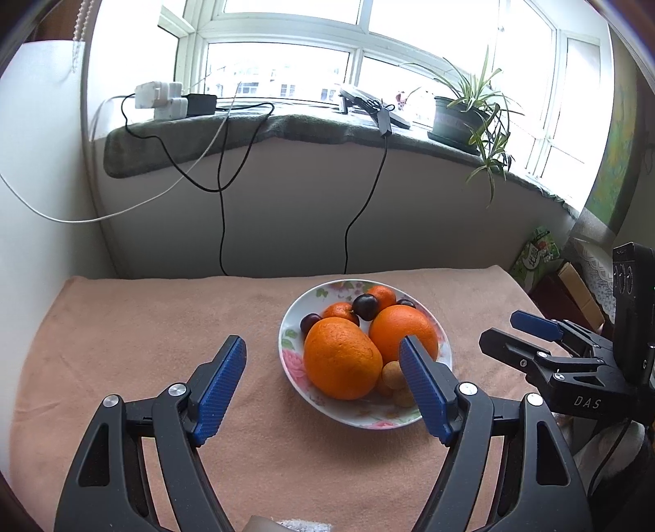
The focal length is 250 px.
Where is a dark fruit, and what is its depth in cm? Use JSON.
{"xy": [364, 305], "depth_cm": 24.6}
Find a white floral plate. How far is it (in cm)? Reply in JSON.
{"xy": [373, 411], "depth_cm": 19.1}
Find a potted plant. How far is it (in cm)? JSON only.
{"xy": [471, 122], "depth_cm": 39.4}
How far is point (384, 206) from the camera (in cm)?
46.2
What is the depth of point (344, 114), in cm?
68.1
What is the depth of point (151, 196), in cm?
34.5
